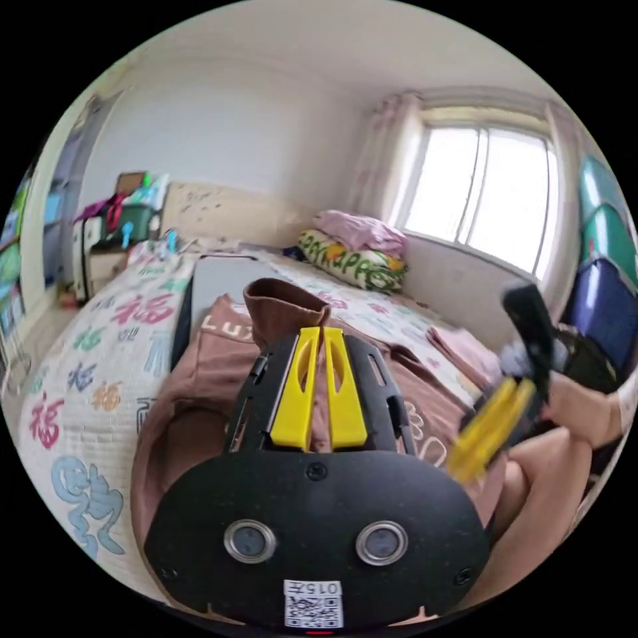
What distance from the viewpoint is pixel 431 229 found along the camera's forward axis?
1883 mm

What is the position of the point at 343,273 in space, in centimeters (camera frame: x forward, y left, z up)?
(164.9, -19.0, 47.6)

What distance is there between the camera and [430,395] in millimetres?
459

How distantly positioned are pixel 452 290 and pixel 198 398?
1.98m

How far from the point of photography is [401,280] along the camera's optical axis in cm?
192.9

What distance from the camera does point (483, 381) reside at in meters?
0.59

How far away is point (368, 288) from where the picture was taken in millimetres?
1668

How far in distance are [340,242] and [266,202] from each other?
4.041 ft

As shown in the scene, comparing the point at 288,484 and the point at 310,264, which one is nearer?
the point at 288,484

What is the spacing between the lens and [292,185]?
2120 mm

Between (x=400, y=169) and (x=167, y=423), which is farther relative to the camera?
(x=400, y=169)

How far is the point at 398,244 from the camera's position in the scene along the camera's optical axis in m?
1.71

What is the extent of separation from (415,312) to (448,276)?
0.59 metres

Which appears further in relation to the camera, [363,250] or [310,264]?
[310,264]

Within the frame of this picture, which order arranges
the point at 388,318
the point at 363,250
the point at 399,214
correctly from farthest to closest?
1. the point at 399,214
2. the point at 363,250
3. the point at 388,318

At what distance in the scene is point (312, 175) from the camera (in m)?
2.16

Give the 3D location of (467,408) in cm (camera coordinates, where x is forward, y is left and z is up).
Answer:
(43.2, -44.3, -25.0)

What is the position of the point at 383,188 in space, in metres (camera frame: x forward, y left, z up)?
(1.883, -0.759, 1.710)

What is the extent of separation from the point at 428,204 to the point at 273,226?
6.760 feet

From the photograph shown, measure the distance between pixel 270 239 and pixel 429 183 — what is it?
89.48 inches

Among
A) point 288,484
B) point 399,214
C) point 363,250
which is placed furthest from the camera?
point 399,214

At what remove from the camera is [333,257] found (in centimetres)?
174.8

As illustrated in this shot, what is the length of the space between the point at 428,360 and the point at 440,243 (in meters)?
1.49
